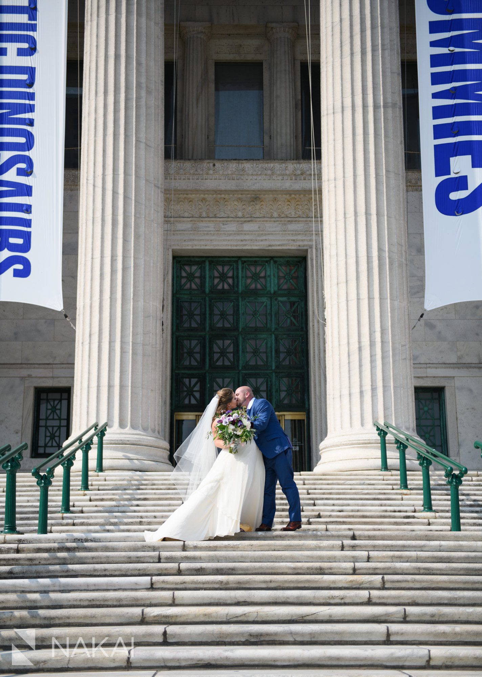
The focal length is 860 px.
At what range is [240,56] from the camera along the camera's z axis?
79.3ft

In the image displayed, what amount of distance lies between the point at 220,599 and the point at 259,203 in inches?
602

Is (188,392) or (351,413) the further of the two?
(188,392)

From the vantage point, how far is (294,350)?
22156mm

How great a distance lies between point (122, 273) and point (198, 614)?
9101 mm

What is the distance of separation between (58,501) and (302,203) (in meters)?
12.3

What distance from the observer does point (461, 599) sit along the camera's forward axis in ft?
28.9

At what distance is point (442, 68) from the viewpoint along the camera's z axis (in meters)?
16.2

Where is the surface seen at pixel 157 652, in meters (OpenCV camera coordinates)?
(-0.75, 2.79, 7.65)

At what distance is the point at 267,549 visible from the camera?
9.88 meters

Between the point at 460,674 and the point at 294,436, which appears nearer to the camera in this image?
the point at 460,674

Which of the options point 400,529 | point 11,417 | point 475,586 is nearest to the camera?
point 475,586

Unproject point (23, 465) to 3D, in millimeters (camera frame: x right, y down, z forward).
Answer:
(-5385, 3134, 21250)

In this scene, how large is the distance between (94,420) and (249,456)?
571 centimetres

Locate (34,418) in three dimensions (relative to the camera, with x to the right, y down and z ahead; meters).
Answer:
(-5.19, 2.02, 21.64)

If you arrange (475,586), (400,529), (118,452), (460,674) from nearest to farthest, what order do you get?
1. (460,674)
2. (475,586)
3. (400,529)
4. (118,452)

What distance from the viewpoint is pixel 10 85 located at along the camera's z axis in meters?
16.3

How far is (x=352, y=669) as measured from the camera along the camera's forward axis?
7457mm

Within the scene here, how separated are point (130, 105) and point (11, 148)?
259 centimetres

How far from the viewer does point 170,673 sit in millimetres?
7305

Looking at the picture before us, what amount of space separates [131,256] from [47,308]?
21.3ft

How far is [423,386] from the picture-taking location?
2186cm

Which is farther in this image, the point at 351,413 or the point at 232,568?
the point at 351,413
